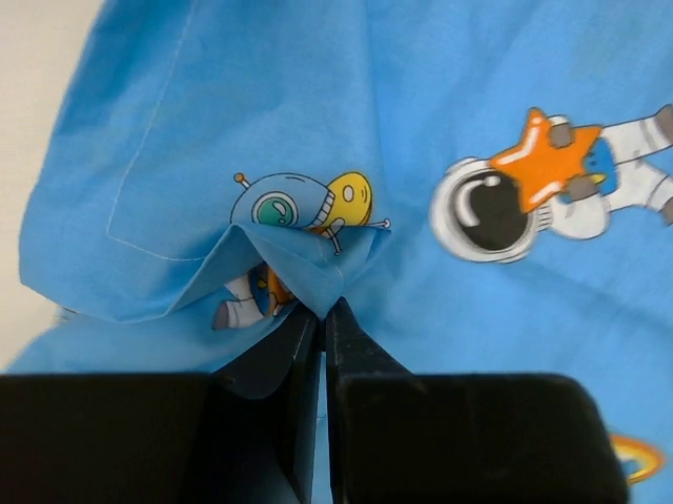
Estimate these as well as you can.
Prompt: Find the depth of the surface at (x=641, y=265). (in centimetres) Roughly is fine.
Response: 13 cm

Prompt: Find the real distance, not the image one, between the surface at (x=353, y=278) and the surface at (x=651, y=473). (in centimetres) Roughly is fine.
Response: 12 cm

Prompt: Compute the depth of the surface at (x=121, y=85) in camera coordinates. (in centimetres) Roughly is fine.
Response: 14 cm

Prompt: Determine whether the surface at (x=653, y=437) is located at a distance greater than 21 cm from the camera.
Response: No

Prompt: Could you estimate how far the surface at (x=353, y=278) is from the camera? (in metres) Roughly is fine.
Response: 0.14 m

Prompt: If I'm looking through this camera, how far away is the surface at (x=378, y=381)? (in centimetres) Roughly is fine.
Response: 3 cm

